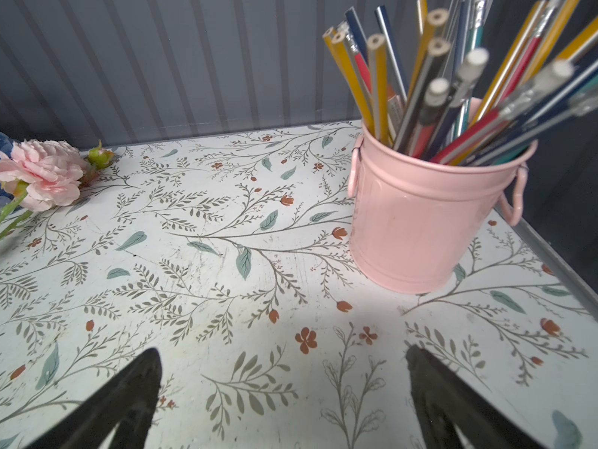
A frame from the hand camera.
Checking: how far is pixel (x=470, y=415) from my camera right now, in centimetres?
Close to 7.2cm.
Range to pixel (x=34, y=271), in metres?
Approximately 0.242m.
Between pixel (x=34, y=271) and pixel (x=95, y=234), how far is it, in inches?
Around 2.3in.
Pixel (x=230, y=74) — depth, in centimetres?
About 38.9cm from the camera.
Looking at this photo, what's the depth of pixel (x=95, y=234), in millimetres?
Roughly 273mm from the viewpoint.
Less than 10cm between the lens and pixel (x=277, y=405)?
nope
